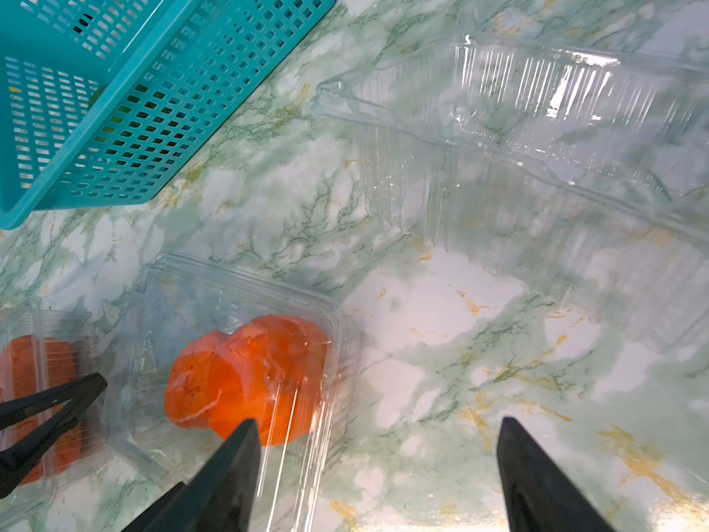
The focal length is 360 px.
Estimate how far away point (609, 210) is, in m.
0.20
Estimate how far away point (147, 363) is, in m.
0.33
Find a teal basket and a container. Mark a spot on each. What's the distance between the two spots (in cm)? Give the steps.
Teal basket: pixel (142, 19), depth ~ 41.6 cm
Container: pixel (640, 182), depth ~ 19.2 cm
Offset in the image plane ~ 45.5 cm
Depth offset = 41.6 - 19.2 = 22.4 cm
Straight-line distance = sqrt(offset in the image plane**2 + depth offset**2) = sqrt(45.5**2 + 22.4**2) = 50.7 cm
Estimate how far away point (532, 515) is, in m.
0.07
